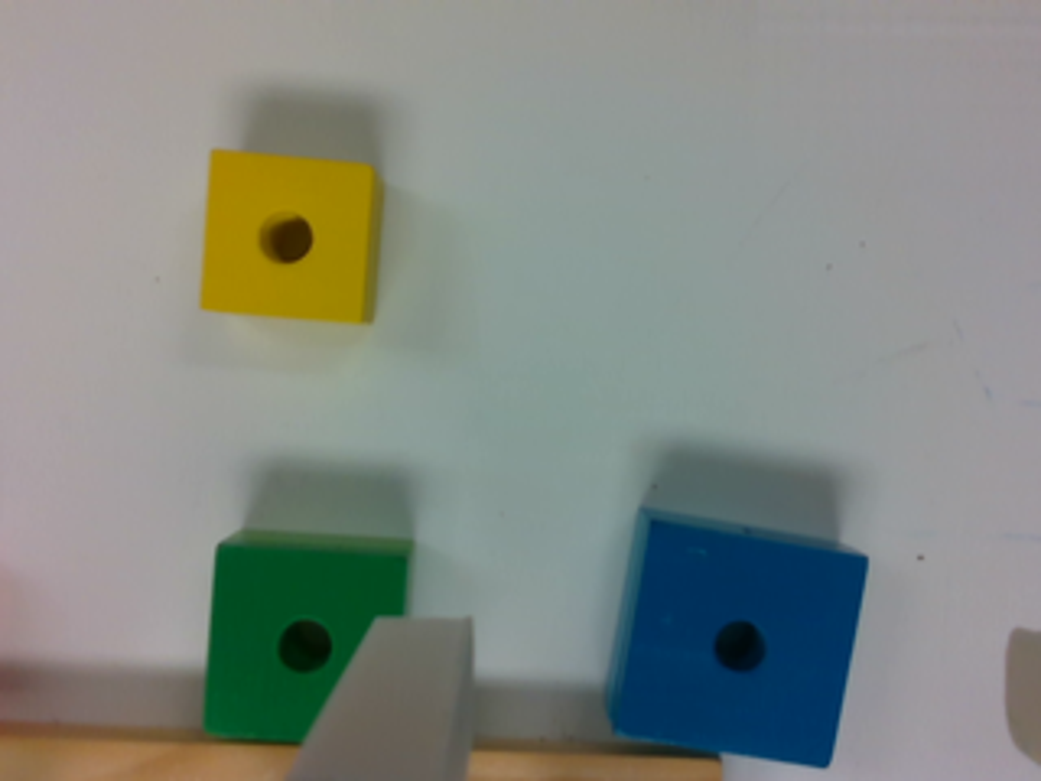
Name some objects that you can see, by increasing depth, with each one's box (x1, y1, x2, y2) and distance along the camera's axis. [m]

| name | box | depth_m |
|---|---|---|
| green cube | [205, 530, 410, 742] | 0.313 |
| yellow cube | [202, 150, 381, 322] | 0.325 |
| blue cube | [608, 508, 869, 768] | 0.331 |

